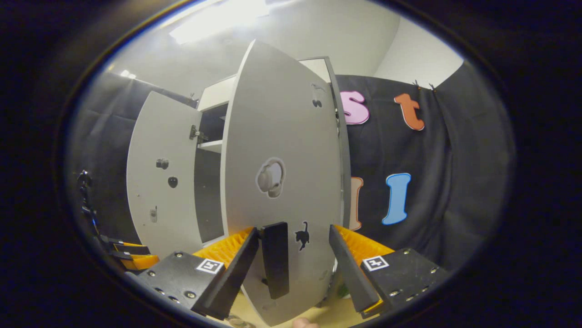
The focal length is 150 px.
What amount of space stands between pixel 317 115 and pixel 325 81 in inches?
7.45

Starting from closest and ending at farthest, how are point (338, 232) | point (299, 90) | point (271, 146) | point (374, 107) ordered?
point (338, 232) < point (271, 146) < point (299, 90) < point (374, 107)

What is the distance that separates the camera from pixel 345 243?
0.10m

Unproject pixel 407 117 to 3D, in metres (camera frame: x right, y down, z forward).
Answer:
(0.648, -0.319, 0.584)

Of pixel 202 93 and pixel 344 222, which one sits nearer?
pixel 344 222

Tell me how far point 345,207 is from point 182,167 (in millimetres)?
501

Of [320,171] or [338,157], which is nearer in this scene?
[320,171]

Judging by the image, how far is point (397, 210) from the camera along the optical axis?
599mm

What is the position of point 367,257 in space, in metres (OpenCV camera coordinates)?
(0.054, 0.073, 0.076)

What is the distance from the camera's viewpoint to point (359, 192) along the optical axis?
0.66 meters

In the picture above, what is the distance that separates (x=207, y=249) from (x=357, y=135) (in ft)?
2.42

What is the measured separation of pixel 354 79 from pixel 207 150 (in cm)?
90.4

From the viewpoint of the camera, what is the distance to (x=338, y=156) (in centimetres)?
30.9

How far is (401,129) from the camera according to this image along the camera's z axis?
596 mm

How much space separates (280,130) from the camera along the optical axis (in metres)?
0.20

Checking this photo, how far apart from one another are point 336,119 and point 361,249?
12.42 inches

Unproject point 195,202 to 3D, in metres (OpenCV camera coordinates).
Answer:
(-0.356, 0.144, 0.443)

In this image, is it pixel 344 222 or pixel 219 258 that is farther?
pixel 344 222

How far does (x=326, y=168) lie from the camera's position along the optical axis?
0.27 metres

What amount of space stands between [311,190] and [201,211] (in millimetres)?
472

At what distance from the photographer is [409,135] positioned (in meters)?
0.58

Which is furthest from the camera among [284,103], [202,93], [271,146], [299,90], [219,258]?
[202,93]

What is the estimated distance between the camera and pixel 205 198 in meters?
0.50
